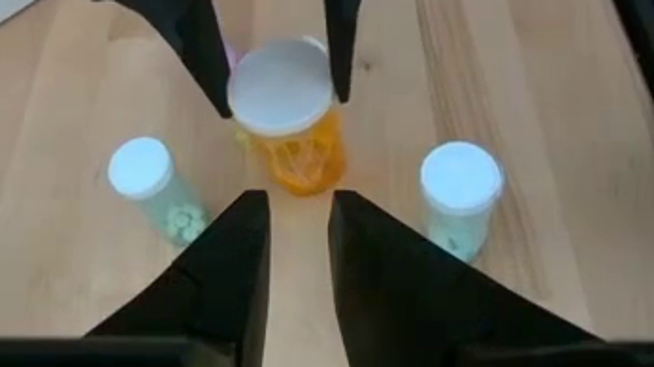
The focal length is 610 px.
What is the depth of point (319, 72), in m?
0.248
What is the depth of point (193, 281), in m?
0.072
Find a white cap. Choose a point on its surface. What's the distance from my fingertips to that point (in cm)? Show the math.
Where the fingertips would meet: pixel (297, 229), depth ≈ 11.0 cm
White cap: pixel (458, 170), depth ≈ 21.5 cm
Ahead = object depth - fingertip depth = 21.5 - 11.0 = 10.5 cm
Right of the fingertips ≈ 6.6 cm
Down from the fingertips ≈ -0.2 cm
Distance = sqrt(ahead^2 + right^2 + down^2) = sqrt(10.5^2 + 6.6^2 + (-0.2)^2) = 12.4 cm
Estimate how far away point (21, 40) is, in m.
0.411
